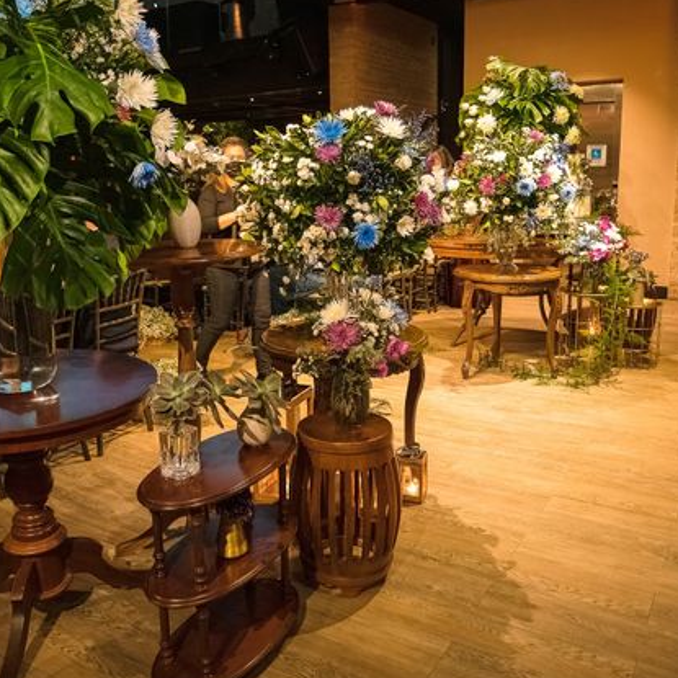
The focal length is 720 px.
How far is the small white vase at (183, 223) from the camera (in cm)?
390.0
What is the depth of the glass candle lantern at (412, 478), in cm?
305.7
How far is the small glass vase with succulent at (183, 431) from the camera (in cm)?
192.8
